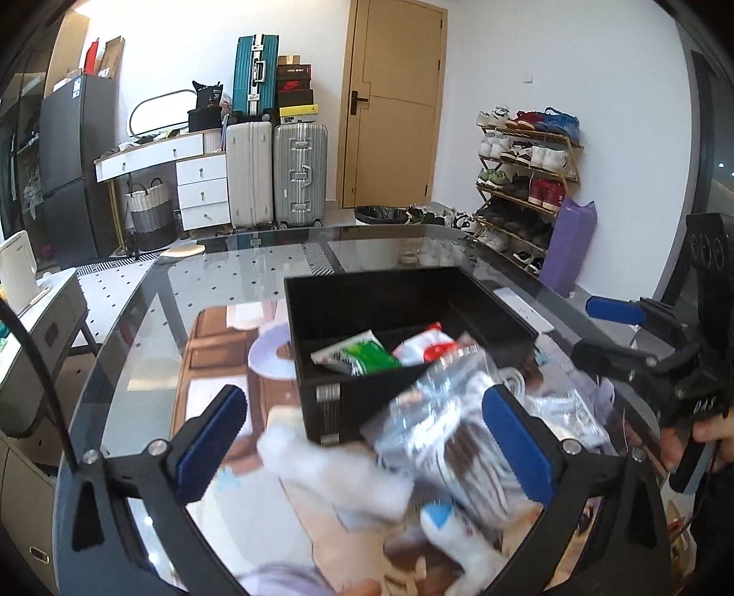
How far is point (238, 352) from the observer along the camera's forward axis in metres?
0.251

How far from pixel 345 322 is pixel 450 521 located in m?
0.195

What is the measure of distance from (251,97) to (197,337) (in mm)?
1752

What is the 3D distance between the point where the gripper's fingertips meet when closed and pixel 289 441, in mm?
63

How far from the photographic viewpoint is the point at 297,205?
1.750 metres

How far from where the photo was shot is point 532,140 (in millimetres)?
1247

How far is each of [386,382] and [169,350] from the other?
234mm

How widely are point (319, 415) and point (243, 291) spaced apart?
0.832 ft

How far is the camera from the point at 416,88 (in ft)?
6.311

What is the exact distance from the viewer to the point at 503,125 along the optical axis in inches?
50.56

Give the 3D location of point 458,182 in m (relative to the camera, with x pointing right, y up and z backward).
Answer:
(0.809, 1.071, -2.215)

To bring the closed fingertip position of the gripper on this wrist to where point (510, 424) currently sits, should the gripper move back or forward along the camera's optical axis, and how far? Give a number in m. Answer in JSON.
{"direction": "back", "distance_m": 0.049}

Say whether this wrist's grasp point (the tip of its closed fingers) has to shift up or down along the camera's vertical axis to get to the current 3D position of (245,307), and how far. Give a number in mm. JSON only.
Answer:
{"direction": "up", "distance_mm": 32}

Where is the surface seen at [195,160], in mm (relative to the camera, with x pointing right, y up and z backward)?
(-1076, 911, -1370)

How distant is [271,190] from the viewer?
65.72 inches

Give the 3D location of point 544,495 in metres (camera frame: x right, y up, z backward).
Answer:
(0.048, -0.052, -0.052)

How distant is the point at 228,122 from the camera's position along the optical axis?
133.8 centimetres

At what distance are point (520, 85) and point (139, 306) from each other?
7.383 ft

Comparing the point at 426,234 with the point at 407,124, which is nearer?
the point at 426,234

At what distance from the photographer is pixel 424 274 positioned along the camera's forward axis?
0.876 feet

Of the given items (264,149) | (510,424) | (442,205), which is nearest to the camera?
(510,424)

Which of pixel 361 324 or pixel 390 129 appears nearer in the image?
pixel 361 324

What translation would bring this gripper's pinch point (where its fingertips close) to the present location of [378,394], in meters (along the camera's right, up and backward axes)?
(0.008, -0.018, -0.028)

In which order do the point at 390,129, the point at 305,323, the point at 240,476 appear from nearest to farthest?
the point at 240,476 < the point at 305,323 < the point at 390,129

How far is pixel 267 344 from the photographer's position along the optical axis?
265 millimetres

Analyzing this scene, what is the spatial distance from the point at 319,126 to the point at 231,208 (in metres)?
0.779

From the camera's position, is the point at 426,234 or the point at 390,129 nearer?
the point at 426,234
